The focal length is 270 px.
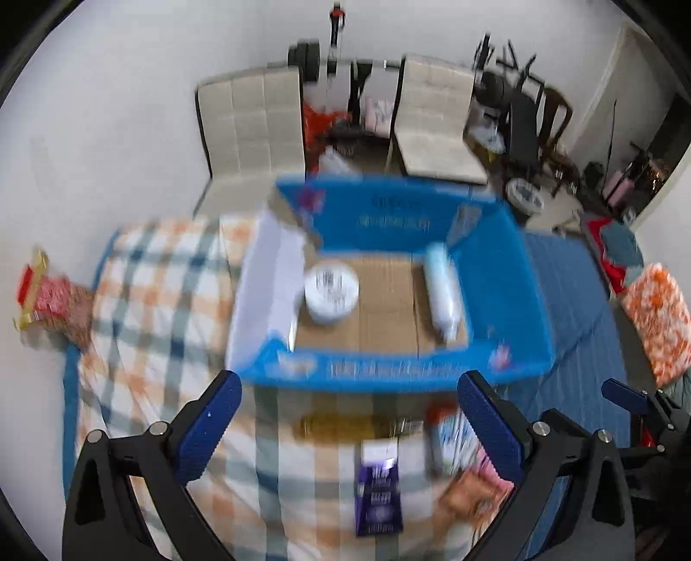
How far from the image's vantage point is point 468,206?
0.35 meters

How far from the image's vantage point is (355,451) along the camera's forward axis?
28.2cm

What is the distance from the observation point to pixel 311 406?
1.010ft

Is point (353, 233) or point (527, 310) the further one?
point (353, 233)

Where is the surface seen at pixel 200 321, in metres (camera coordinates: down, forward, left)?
(0.046, 0.354, 0.219)

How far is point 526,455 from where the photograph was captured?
0.181ft

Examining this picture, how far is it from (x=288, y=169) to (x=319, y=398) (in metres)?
0.92

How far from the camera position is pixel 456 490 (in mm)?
239

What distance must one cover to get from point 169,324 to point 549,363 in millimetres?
524

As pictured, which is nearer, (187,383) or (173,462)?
(173,462)

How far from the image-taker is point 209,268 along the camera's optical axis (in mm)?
387

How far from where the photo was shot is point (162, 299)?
1.213ft

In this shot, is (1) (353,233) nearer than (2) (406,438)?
No

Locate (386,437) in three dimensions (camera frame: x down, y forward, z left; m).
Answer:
(0.179, 0.287, -0.048)

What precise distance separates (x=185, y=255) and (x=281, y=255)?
0.18 metres

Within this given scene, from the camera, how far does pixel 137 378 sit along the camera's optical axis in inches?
12.51

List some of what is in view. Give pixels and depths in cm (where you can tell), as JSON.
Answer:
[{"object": "checked blanket", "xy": [151, 302], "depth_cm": 36.9}, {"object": "pale blue bottle", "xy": [442, 291]}, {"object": "dark purple box", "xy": [379, 492], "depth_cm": 24.9}, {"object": "blue-and-white packet", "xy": [449, 436], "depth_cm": 28.3}, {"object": "orange-brown packet", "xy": [470, 496]}, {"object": "blue cardboard box", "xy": [388, 367]}]

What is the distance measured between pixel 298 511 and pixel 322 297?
28.4cm
